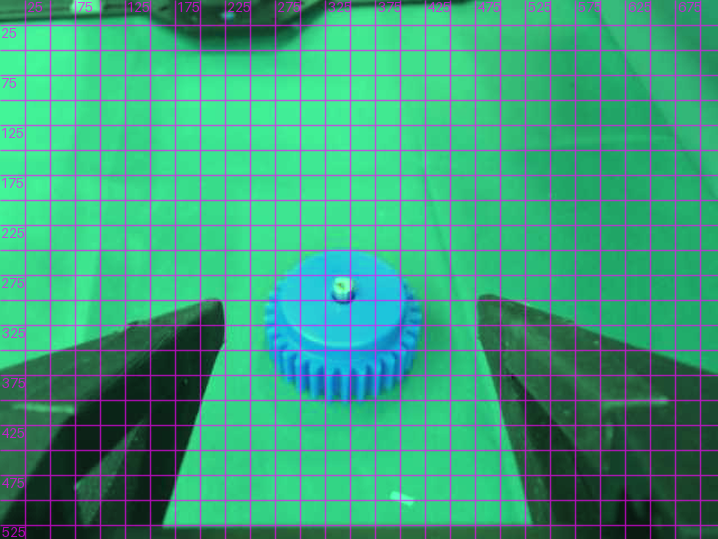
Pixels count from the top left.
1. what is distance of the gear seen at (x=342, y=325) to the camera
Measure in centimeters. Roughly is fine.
I'd say 39 centimeters.
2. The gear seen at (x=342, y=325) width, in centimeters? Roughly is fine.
Maybe 9 centimeters.
